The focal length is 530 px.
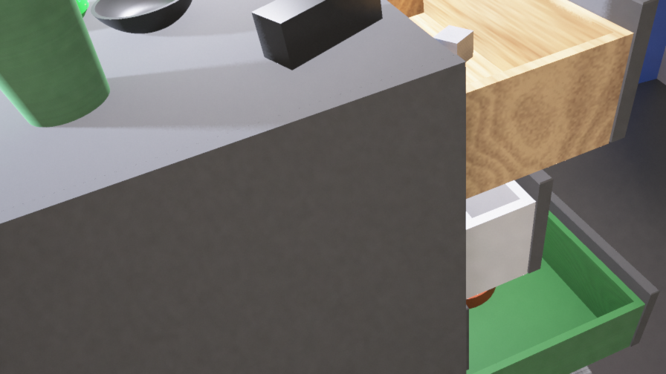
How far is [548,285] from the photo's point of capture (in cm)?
73.1

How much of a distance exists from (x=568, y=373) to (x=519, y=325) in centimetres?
8.2

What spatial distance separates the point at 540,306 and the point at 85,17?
633mm

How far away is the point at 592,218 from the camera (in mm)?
2110

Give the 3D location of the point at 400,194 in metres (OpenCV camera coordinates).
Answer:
(0.042, 0.005, 0.327)

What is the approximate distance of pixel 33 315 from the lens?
0.286 m

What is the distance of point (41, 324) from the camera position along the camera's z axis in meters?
0.292

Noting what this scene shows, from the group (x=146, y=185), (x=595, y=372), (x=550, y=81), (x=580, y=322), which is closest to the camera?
(x=146, y=185)

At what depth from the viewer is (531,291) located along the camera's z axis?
729mm

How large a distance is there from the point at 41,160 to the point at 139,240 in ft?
0.225

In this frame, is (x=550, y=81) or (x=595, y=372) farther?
(x=595, y=372)

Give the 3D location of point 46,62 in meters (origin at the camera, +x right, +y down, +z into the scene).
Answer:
(-0.153, -0.066, 0.281)

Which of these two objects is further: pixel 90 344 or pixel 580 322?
pixel 580 322

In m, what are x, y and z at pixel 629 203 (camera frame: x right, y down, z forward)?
(1.200, 0.068, 2.133)

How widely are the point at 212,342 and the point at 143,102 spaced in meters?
0.162

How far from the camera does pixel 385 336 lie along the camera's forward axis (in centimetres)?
41.8

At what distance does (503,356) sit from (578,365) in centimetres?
8.6

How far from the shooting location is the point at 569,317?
0.691 metres

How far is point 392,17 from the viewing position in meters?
0.338

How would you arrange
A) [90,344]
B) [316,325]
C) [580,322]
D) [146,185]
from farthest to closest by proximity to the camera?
[580,322], [316,325], [90,344], [146,185]

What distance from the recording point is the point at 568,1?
380mm

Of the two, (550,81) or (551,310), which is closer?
(550,81)

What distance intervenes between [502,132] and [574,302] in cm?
45.6
